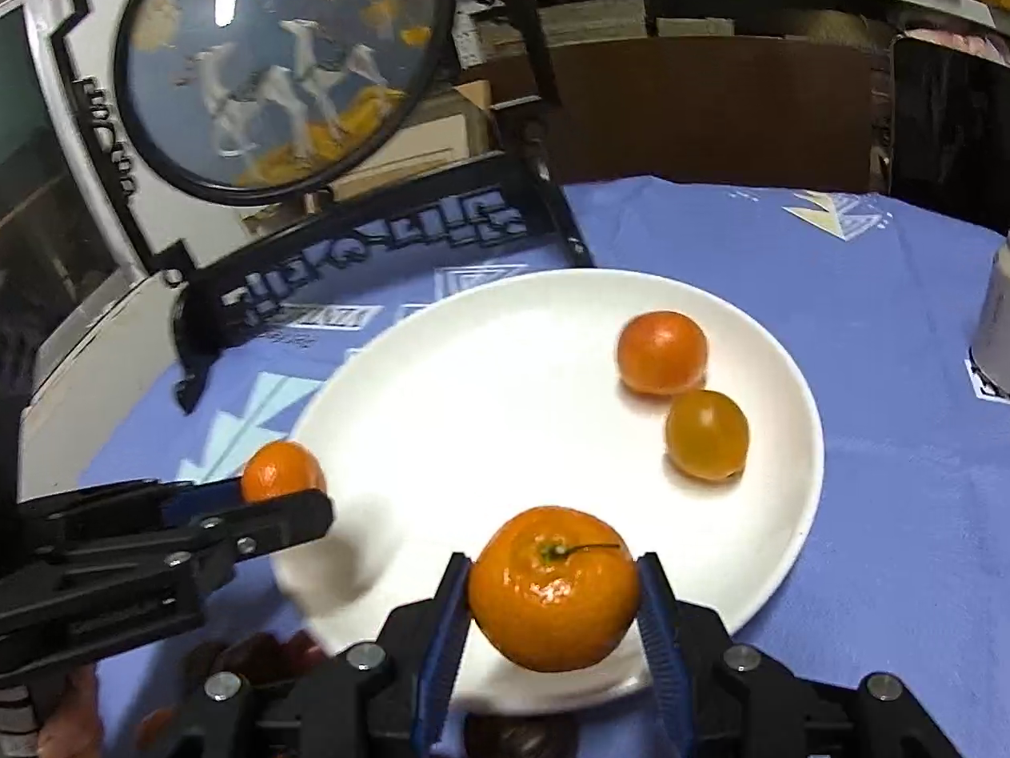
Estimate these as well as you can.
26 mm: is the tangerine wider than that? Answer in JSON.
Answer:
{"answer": true}
